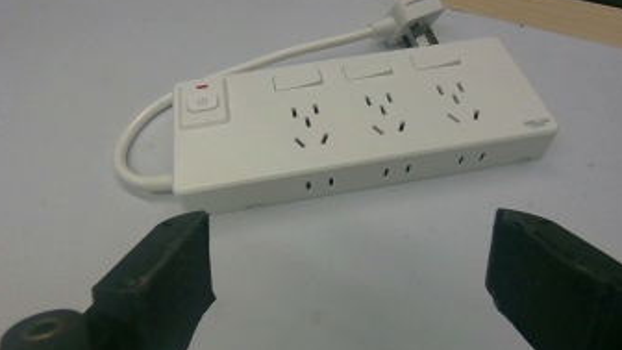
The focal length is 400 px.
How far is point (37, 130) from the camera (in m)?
0.269
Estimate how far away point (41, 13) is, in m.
0.342
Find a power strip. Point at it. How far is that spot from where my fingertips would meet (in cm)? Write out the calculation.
Where the fingertips would meet: at (344, 234), depth ≈ 11.2 cm
Power strip: at (302, 132), depth ≈ 22.6 cm
Ahead = object depth − fingertip depth = 22.6 − 11.2 = 11.4 cm
Right of the fingertips ≈ -1.4 cm
Down from the fingertips ≈ -5.0 cm
Distance = √(ahead² + right² + down²) = √(11.4² + (-1.4)² + (-5.0)²) = 12.5 cm
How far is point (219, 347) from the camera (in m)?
0.189
